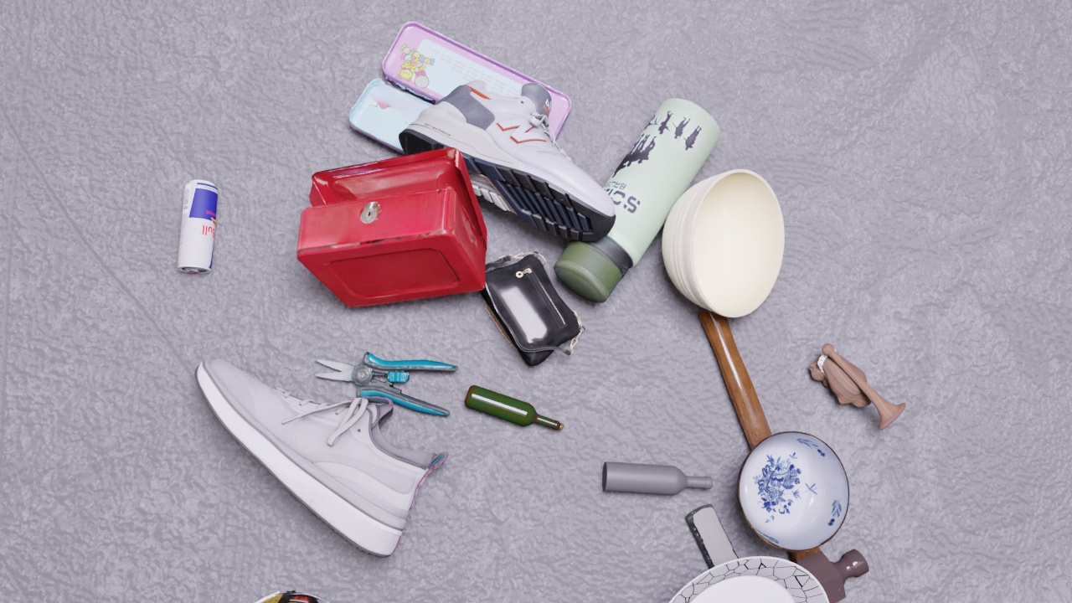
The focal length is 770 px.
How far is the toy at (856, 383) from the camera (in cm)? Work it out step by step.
Opposite edges: (816, 358), (893, 421)
True size ≈ 10.5 cm
Apparent size = √((893 - 816)² + (421 - 358)²) = 99 px
Depth = focal length · true size / apparent size = 770 · 10.5 / 99 = 81.7 cm
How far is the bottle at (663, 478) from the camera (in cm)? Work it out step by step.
Opposite edges: (602, 476), (712, 483)
True size ≈ 11.4 cm
Apparent size = √((712 - 602)² + (483 - 476)²) = 110 px
Depth = focal length · true size / apparent size = 770 · 11.4 / 110 = 79.8 cm
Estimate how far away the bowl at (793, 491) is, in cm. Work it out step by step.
Opposite edges: (793, 431), (793, 550)
True size ≈ 11.9 cm
Apparent size = 550 - 431 = 119 px
Depth = focal length · true size / apparent size = 770 · 11.9 / 119 = 77.0 cm
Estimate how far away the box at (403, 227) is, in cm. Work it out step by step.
Opposite edges: (298, 228), (486, 228)
True size ≈ 18.2 cm
Apparent size = 486 - 298 = 188 px
Depth = focal length · true size / apparent size = 770 · 18.2 / 188 = 74.5 cm
